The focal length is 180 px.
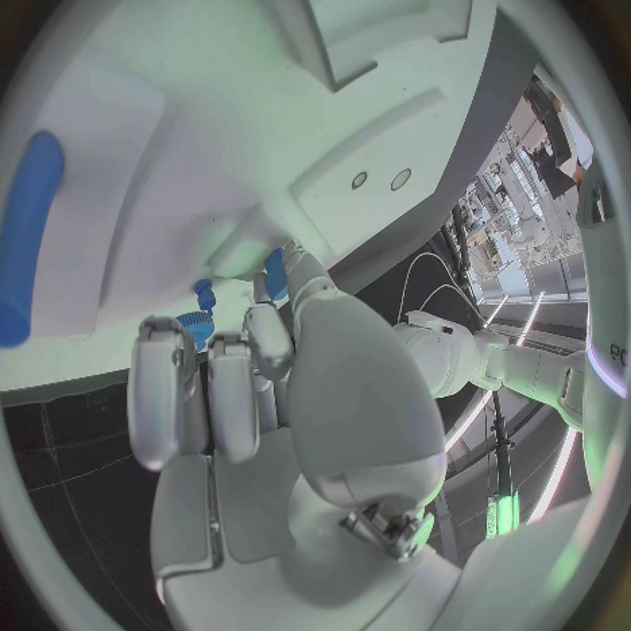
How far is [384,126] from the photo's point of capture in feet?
0.259

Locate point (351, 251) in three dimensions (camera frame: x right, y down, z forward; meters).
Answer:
(0.049, -0.070, 0.243)

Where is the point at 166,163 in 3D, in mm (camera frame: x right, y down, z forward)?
(-54, -45, 44)

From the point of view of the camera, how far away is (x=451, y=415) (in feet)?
3.530

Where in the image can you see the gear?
[194, 328]

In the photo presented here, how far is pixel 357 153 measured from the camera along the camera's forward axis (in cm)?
8.7

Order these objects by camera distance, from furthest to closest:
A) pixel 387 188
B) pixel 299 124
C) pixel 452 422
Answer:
pixel 452 422 > pixel 387 188 > pixel 299 124

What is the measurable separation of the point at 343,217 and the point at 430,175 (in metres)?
0.115

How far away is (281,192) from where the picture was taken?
9.5cm

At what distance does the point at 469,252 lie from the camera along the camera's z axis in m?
0.512

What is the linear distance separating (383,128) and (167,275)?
14.8 cm

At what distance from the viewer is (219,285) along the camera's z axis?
13.8cm

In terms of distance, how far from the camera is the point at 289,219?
0.118 metres

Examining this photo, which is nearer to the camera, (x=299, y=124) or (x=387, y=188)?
(x=299, y=124)

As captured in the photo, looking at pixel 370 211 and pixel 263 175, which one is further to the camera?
pixel 370 211

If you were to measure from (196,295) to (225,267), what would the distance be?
42 millimetres

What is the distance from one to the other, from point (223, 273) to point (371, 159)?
0.115 m

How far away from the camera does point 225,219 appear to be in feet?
0.287
